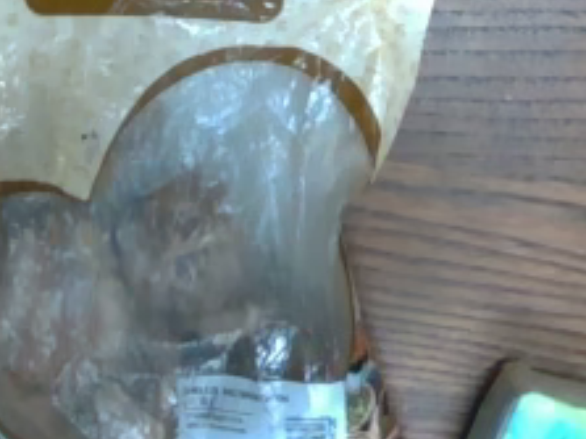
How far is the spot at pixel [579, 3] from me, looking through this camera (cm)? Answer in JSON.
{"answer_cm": 25.5}
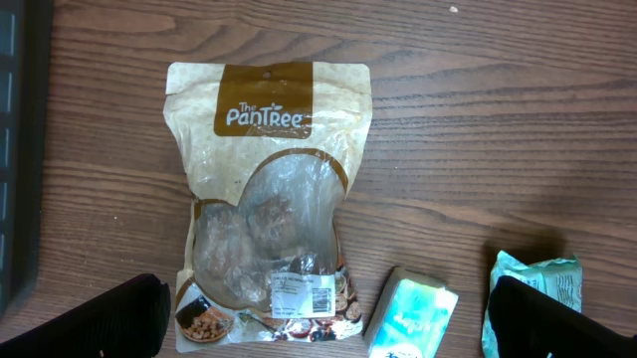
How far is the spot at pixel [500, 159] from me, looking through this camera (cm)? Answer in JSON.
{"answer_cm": 26.6}
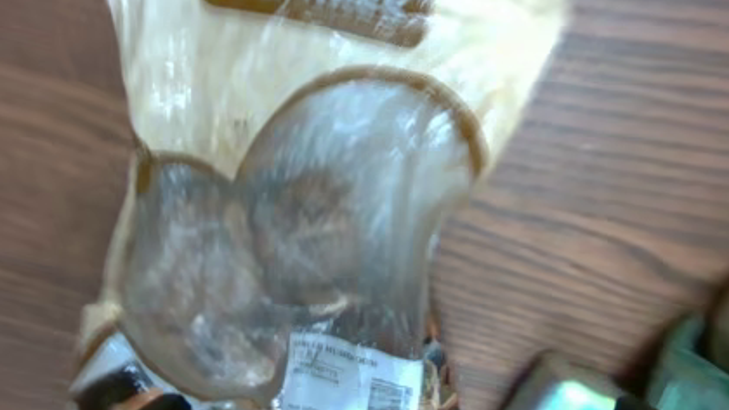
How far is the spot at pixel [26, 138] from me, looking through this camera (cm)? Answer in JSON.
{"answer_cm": 21.6}
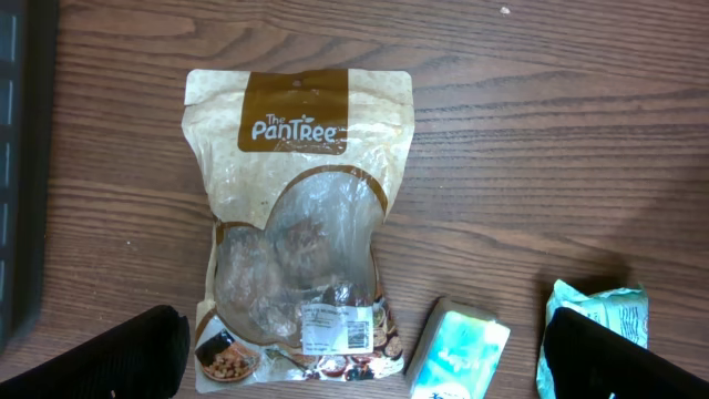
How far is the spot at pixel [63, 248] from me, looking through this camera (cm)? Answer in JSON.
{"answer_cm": 26.7}
